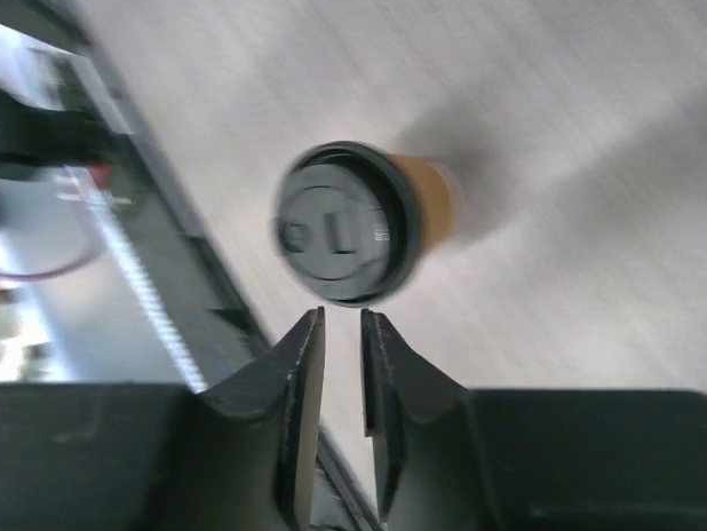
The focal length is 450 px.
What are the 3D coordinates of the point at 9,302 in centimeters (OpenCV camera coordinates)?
(-67.8, 7.3, 87.1)

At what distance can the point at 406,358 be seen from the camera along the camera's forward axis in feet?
0.331

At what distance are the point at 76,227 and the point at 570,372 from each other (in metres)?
0.648

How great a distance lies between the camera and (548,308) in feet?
0.928

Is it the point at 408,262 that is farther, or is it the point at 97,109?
the point at 97,109

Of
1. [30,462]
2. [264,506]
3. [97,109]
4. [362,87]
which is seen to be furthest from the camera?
[97,109]

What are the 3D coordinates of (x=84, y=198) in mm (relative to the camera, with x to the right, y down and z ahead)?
(-358, -89, 589)

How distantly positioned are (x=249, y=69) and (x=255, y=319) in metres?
0.241

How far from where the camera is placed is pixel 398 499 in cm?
6.4

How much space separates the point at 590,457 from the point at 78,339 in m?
0.842

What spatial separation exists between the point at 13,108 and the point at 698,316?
576 mm

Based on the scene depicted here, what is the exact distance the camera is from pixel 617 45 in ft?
0.753

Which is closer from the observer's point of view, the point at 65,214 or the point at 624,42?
the point at 624,42

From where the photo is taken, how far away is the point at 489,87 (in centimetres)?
27.0

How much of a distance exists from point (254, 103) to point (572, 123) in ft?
0.829

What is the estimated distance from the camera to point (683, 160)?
0.226 m

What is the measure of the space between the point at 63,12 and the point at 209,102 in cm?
27.1

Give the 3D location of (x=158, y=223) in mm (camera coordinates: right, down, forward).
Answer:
(-221, -47, 506)

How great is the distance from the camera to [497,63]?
0.265 meters

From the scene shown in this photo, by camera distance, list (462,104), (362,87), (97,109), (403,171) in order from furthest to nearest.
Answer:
(97,109) > (362,87) > (462,104) > (403,171)

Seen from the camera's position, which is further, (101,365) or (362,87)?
(101,365)

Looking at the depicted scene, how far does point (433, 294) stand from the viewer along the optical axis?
0.328 metres

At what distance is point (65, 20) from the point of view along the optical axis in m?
0.513
